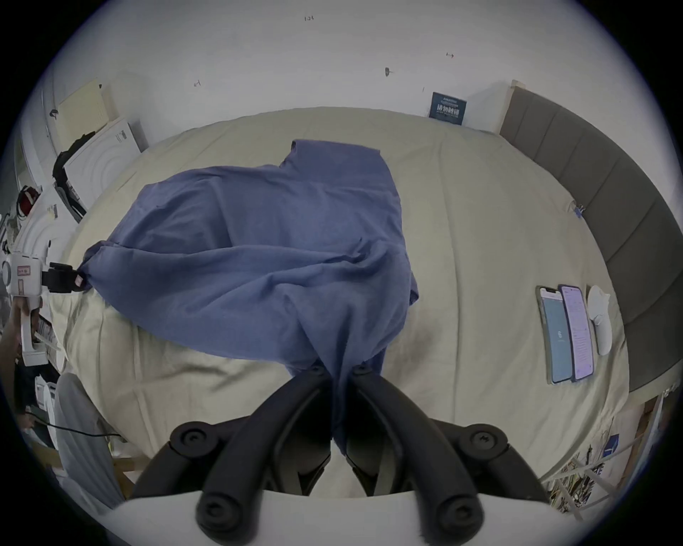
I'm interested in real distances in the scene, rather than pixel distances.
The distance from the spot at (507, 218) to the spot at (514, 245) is 2.5 in.
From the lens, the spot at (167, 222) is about 10.0 in away.
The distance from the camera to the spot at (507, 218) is 10.7 in.
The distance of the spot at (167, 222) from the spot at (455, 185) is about 20.4 in.
